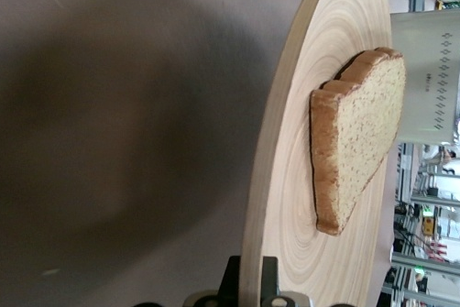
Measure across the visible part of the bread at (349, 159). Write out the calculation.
Physical size ≈ 12.8 cm
Edge pixels: (342, 231), (361, 52)
Apparent size = √((361 − 342)² + (231 − 52)²) = 180 px
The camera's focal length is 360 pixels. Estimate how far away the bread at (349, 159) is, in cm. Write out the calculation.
Depth = focal length × physical size ÷ apparent size = 360 × 12.8 ÷ 180 = 25.6 cm
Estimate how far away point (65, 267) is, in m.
0.169
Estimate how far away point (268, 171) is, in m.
0.129
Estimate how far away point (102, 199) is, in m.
0.183
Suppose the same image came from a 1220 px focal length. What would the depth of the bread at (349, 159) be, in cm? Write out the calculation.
Depth = focal length × physical size ÷ apparent size = 1220 × 12.8 ÷ 180 = 86.8 cm
